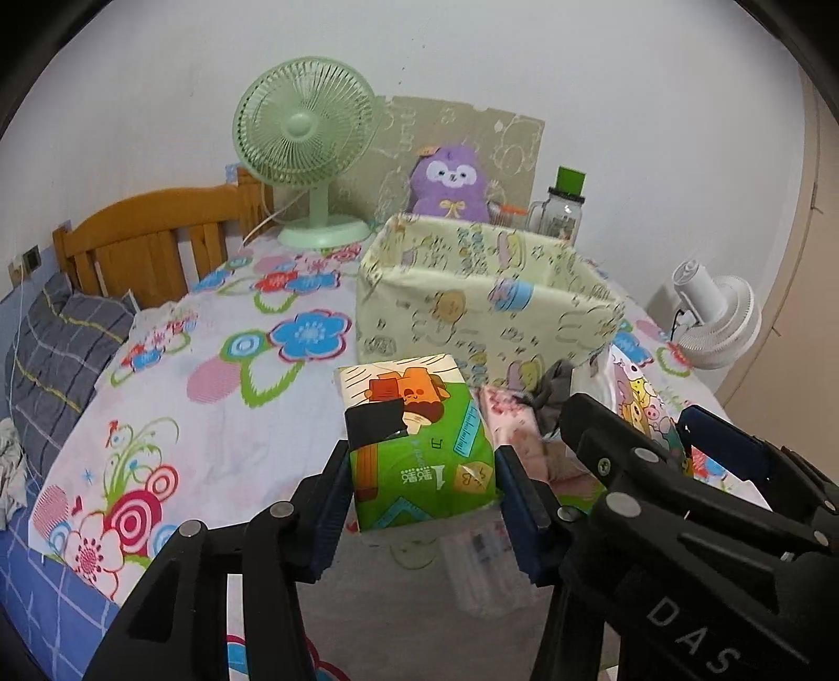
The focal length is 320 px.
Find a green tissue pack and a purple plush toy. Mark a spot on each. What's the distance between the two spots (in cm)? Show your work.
Green tissue pack: at (417, 438), depth ≈ 11.0 cm
Purple plush toy: at (451, 183), depth ≈ 49.7 cm
Difference across the image ≈ 34.7 cm
Depth difference = 49.7 - 11.0 = 38.7 cm
Straight-line distance = √(difference across the image² + depth difference²) = √(34.7² + 38.7²) = 52.0 cm
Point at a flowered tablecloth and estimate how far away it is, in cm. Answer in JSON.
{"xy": [221, 419], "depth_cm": 20.8}
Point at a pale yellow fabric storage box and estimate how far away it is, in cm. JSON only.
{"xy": [488, 309], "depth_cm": 20.7}
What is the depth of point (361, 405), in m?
0.118
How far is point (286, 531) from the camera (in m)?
0.066
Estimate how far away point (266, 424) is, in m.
0.212
